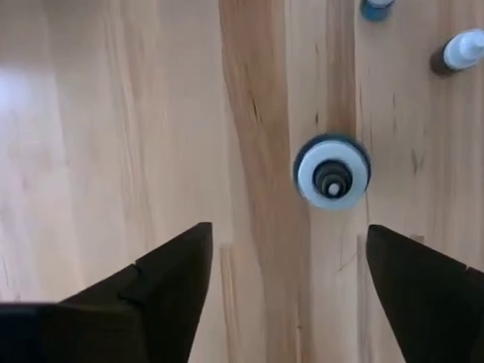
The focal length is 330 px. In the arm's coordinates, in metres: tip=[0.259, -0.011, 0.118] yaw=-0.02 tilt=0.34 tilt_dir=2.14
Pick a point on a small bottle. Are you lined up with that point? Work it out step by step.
Small bottle: pixel (460, 54)
Where the gripper would land: (315, 201)
Error right in the image ≈ 0.075 m
Error up in the image ≈ 0.082 m
Image right, in the arm's axes = (cos(yaw), sin(yaw)) = (cos(-0.02), sin(-0.02)) = (1.000, -0.020)
Image up, in the arm's axes = (-sin(yaw), cos(yaw)) = (0.020, 1.000)
Move = error right · image right + error up · image up = 0.075 · (1.000, -0.020) + 0.082 · (0.020, 1.000) = (0.077, 0.081) m
New position = tip + move = (0.259, -0.011) + (0.077, 0.081) = (0.336, 0.070) m
Length of the move = √(0.077² + 0.081²) = 0.112 m
Lined up (within 0.02 m)? 0.112 ≥ 0.02, so no
